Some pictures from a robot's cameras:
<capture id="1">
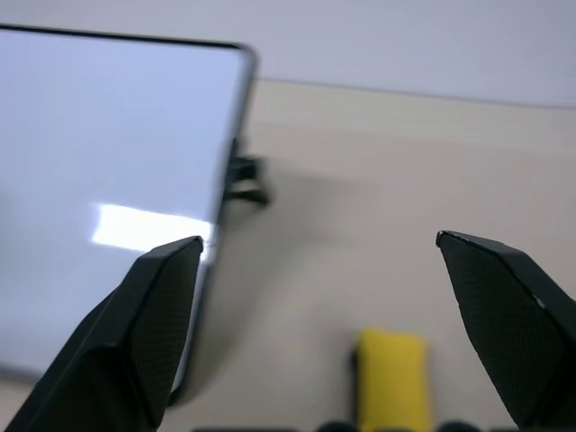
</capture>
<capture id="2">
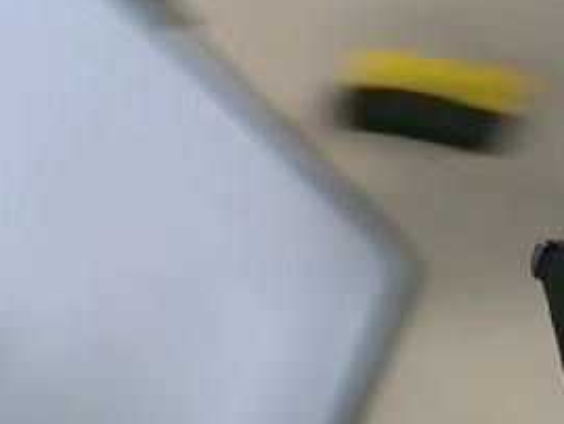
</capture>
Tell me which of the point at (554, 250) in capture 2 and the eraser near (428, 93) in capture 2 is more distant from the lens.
eraser near (428, 93) in capture 2

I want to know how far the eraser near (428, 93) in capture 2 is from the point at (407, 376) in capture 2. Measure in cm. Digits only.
14

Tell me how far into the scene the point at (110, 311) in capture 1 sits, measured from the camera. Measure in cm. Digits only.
6

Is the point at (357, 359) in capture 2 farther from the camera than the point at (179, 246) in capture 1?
yes

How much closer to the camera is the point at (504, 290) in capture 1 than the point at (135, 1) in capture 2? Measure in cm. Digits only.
18

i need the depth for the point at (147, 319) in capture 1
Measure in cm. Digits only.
7

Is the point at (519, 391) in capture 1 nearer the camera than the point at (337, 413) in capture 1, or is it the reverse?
point at (519, 391) in capture 1

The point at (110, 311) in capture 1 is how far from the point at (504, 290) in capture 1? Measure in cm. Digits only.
8

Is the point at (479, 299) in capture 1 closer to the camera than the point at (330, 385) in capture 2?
yes

